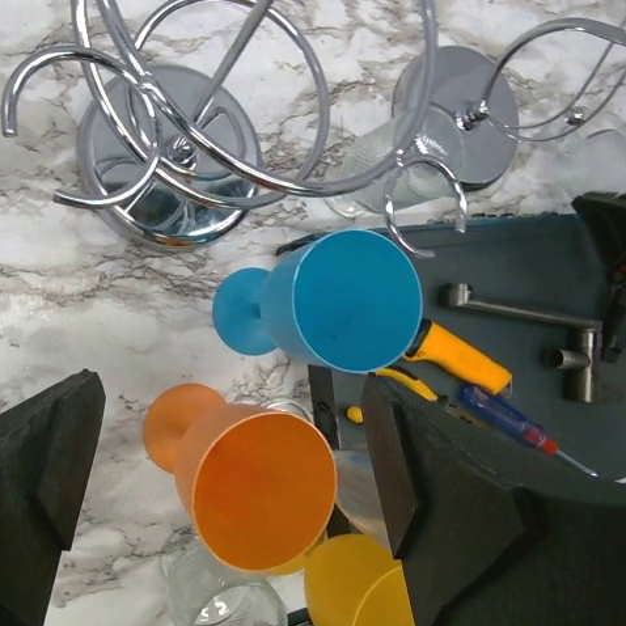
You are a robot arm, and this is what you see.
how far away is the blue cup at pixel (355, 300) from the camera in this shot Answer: 346 millimeters
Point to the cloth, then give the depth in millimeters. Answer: not in this picture
